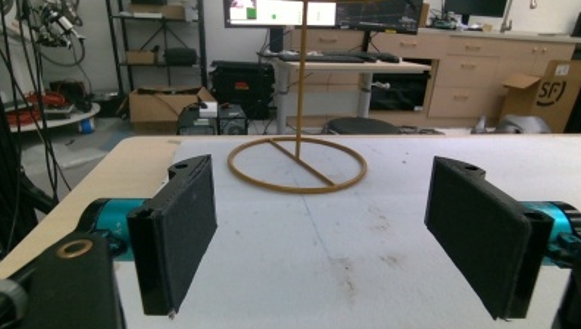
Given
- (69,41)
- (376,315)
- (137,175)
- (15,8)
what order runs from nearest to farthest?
(376,315), (137,175), (15,8), (69,41)

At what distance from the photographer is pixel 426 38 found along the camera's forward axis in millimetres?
2613

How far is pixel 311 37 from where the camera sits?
2.193 m

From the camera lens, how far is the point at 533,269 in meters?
0.069

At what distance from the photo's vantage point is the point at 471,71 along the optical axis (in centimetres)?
277.1

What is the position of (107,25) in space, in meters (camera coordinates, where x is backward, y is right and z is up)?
(-2.710, -1.573, 1.194)

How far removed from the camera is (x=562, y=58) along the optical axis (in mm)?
2816

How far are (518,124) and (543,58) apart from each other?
2.974ft

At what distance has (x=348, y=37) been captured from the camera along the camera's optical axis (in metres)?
2.198

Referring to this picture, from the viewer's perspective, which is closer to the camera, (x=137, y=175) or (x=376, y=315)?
(x=376, y=315)

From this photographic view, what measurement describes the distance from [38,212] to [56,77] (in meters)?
2.275

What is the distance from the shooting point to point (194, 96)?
2401mm

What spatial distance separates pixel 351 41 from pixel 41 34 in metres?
2.360

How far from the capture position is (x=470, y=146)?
479 mm

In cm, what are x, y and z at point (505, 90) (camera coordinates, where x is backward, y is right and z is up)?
(-286.7, 195.4, 67.4)

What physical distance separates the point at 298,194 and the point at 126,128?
2622 mm

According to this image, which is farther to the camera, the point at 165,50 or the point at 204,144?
the point at 165,50

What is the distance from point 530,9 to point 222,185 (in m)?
3.949

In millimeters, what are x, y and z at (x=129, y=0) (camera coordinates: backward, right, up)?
(-2694, -1376, 1401)

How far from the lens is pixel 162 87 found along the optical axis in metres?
2.790

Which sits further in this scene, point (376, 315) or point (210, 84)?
point (210, 84)

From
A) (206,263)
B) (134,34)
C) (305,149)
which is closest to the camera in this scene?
(206,263)

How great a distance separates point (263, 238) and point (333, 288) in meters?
0.068
